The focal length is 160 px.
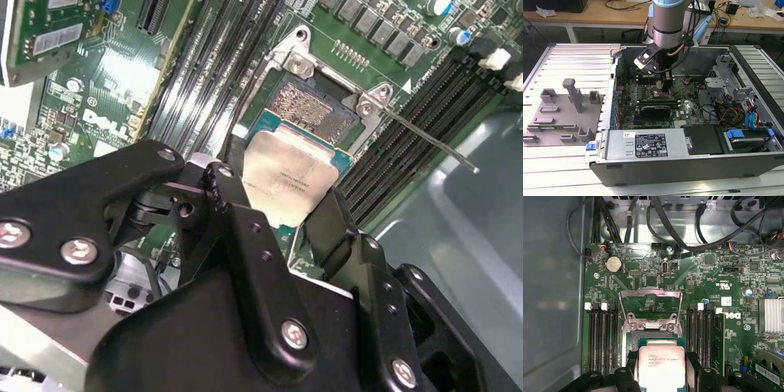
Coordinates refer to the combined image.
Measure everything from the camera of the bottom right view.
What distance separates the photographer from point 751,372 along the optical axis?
0.183 meters

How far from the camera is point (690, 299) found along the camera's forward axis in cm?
20.9

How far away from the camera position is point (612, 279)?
213 mm

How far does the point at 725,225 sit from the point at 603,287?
0.191m

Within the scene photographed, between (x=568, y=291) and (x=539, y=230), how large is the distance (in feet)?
0.223

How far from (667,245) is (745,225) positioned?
3.81 inches

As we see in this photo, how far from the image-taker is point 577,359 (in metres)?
0.203

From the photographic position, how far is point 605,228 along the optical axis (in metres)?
0.231

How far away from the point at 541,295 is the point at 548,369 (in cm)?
7.1

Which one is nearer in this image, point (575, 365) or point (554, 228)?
point (554, 228)

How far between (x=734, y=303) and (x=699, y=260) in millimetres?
71

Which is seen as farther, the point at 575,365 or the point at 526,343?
the point at 575,365

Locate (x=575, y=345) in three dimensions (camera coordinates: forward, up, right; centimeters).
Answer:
(19.8, -6.1, -9.7)

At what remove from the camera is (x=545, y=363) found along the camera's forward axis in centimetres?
14.6

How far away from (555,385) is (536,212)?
0.164 m

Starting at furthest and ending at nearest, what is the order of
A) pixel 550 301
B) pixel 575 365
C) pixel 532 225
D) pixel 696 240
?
pixel 696 240
pixel 575 365
pixel 550 301
pixel 532 225

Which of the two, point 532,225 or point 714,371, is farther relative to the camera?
point 532,225

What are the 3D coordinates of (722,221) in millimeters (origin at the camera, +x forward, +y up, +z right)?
(226, 106, 97)

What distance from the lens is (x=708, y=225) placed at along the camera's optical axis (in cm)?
22.6

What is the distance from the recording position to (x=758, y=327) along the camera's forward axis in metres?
0.204

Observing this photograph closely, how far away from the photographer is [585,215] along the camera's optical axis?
216 millimetres

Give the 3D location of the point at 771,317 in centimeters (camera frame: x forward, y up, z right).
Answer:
(19.6, -2.7, 14.6)

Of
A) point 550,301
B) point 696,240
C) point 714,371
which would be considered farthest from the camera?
point 696,240
